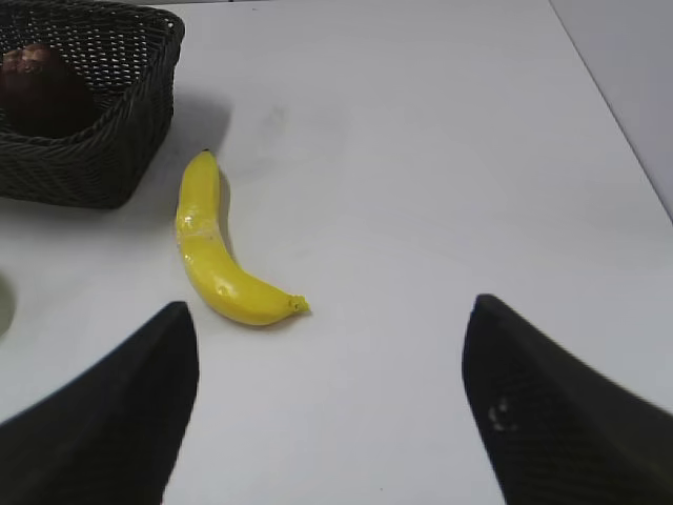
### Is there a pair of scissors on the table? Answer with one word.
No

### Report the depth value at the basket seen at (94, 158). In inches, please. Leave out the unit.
14.7

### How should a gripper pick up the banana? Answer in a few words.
Gently, around its middle.

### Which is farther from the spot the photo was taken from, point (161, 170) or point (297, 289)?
point (161, 170)

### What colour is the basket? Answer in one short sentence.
The basket is black.

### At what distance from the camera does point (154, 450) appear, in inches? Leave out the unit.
3.7

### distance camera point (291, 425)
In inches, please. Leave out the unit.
13.1

